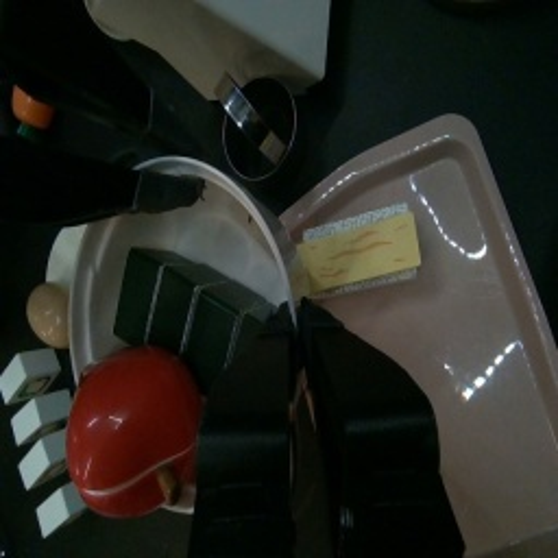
depth reading for the spot at pixel (323, 186) (centimeters): 25.2
lens-to-spot at pixel (354, 73) distance (centimeters): 26.4
depth reading for the spot at pixel (382, 319) (centimeters): 24.7
deeper of the spot at pixel (386, 522) and the spot at pixel (471, 177): spot at pixel (471, 177)
far object the spot at pixel (44, 256) vs the spot at pixel (543, 432): spot at pixel (44, 256)
